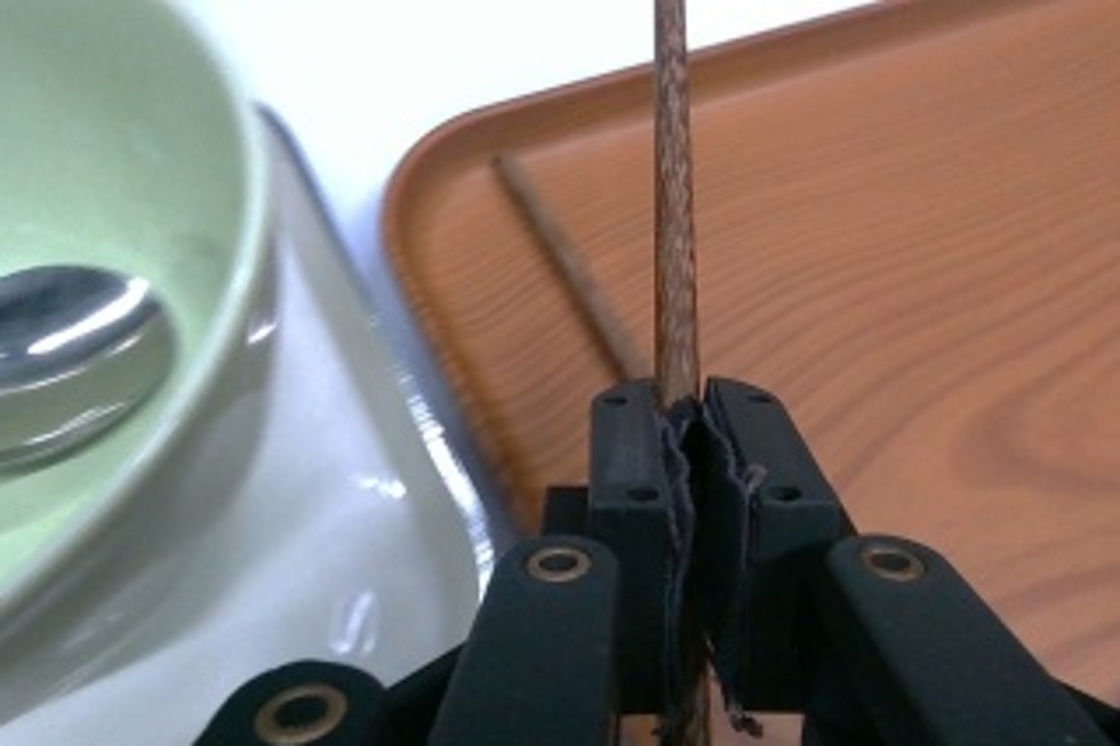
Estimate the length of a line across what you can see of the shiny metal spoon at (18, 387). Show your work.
True size ≈ 3.1 cm
Edges: (3, 279), (28, 459)
Size in the image = √((28 - 3)² + (459 - 279)²) = 182 px
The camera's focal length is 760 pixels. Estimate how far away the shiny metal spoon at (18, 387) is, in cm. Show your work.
Distance from the camera = focal length × true size / size in the image = 760 × 3.1 / 182 = 12.9 cm
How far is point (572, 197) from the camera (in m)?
0.177
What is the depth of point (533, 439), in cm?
14.9
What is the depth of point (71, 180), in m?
0.131
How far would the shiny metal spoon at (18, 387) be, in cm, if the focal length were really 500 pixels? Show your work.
Distance from the camera = focal length × true size / size in the image = 500 × 3.1 / 182 = 8.5 cm
